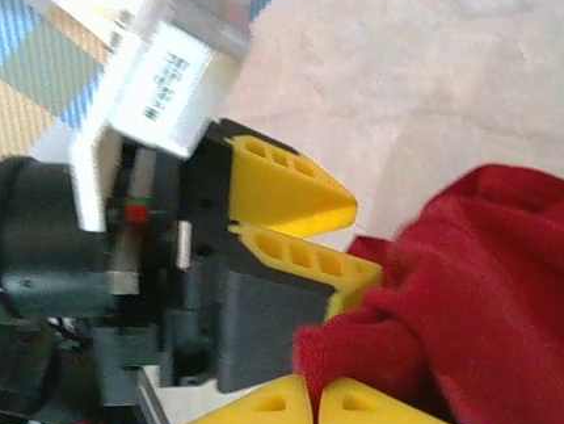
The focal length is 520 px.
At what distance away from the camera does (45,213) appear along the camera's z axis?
16.5 centimetres

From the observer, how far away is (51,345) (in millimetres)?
414

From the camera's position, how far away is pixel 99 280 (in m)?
0.16

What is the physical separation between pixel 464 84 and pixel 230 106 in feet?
0.89

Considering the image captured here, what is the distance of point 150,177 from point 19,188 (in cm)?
4.0

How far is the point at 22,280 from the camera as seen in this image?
0.16 metres

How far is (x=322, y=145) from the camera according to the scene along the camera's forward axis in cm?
48.2

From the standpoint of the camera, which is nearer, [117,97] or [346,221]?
[117,97]

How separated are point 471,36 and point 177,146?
37.7cm

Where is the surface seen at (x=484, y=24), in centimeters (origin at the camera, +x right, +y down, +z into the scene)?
(17.7, -16.4, 44.0)

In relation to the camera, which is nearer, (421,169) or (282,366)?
(282,366)

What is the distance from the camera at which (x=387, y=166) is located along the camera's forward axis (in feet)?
1.41

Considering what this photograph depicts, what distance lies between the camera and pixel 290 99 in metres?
0.54

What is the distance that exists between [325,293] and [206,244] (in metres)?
0.04

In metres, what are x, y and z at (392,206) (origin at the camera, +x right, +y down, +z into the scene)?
(0.089, -0.004, 0.407)

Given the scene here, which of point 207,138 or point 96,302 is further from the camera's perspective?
point 207,138

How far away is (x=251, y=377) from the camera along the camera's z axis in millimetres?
174
